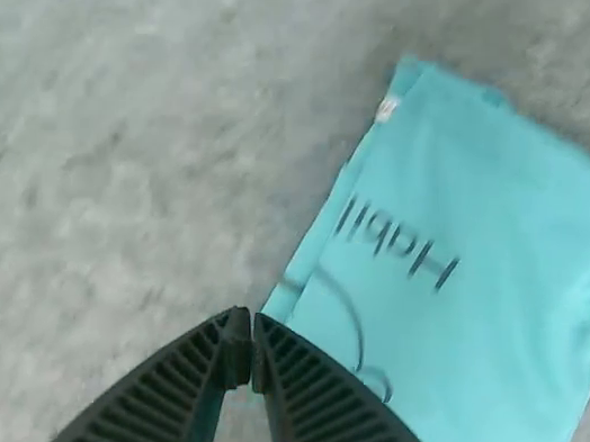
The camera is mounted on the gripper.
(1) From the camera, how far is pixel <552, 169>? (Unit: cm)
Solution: 22.5cm from the camera.
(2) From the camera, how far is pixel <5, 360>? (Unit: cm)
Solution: 24.3cm from the camera.
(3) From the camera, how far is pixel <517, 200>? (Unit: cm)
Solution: 22.4cm from the camera.
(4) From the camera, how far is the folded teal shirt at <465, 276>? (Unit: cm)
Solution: 22.5cm from the camera.
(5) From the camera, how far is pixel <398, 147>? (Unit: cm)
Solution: 22.1cm from the camera.
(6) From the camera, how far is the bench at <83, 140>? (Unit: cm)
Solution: 22.7cm from the camera.
